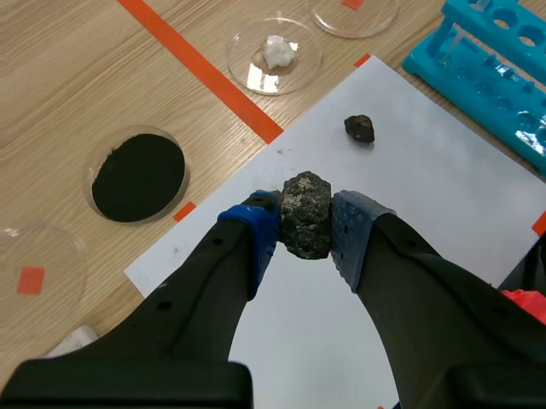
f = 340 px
Which is smaller in the real world: the dark mineral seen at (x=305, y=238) or the petri dish seen at (x=249, y=70)?
1: the dark mineral
2: the petri dish
=> 1: the dark mineral
State whether the dark mineral lies to the right or left of the orange-red square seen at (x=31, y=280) as seen in the image.
1: right
2: left
=> 1: right
If the petri dish seen at (x=249, y=70) stays put, does the dark mineral need a nudge closer to the camera or farther from the camera to meet it?
1: closer
2: farther
=> 2: farther
Which way, left or right, should the petri dish seen at (x=249, y=70) be dragged across the image to reach the orange-red square?
1: right
2: left
=> 2: left
Is the orange-red square narrow enough for a parallel gripper with a 8 millimetres stroke?
1: Yes
2: No
=> 2: No
